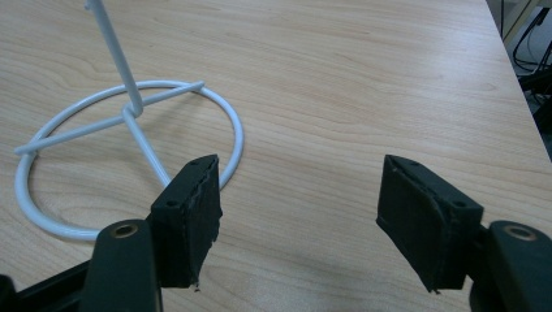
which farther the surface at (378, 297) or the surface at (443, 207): surface at (378, 297)
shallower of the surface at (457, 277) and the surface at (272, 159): surface at (457, 277)
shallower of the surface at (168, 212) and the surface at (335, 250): surface at (168, 212)
